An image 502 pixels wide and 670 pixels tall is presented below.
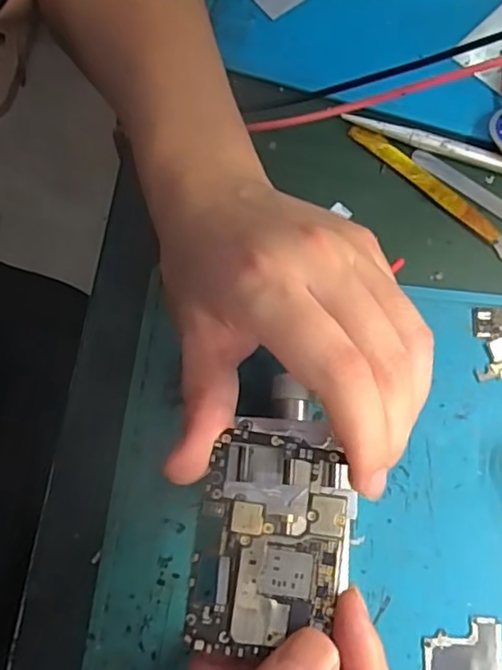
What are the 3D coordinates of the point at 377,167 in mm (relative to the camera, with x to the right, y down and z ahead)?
(68, -90, 335)

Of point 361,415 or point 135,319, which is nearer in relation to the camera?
point 361,415

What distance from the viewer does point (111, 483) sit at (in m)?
0.289

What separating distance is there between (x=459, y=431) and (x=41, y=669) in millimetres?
215

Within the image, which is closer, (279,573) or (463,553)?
(279,573)

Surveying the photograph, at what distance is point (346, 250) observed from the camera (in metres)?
0.222

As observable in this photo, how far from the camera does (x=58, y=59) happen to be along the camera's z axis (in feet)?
3.964

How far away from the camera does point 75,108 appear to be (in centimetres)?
120.1

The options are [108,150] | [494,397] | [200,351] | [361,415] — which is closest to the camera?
[361,415]

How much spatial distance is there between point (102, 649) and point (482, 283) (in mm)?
249

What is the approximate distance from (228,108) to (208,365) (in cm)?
13.4

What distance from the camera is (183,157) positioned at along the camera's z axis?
0.888 feet

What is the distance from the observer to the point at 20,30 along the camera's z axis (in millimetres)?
1223

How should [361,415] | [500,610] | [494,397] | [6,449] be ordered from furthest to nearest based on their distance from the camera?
[6,449]
[494,397]
[500,610]
[361,415]

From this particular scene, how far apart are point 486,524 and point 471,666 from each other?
60 mm

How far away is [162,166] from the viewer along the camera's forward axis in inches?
10.74

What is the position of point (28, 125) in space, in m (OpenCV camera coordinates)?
(-0.427, -0.400, 1.227)

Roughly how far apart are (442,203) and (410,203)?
17mm

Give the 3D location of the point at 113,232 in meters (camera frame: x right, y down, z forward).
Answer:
(-0.073, -0.054, 0.334)

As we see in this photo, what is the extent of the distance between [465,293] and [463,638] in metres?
0.161

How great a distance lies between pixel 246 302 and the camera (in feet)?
0.671

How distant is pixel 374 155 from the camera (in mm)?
337

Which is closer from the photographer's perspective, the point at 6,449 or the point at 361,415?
the point at 361,415
